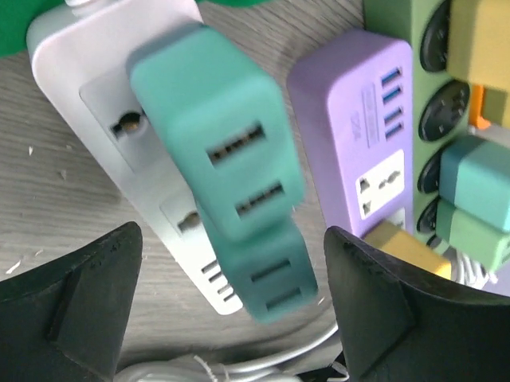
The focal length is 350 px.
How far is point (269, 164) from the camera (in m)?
0.075
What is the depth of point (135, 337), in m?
0.210
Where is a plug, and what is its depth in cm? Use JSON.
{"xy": [348, 83], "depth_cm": 14.5}
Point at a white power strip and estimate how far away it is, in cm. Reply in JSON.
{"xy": [84, 39], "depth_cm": 8.7}
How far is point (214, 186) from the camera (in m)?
0.073
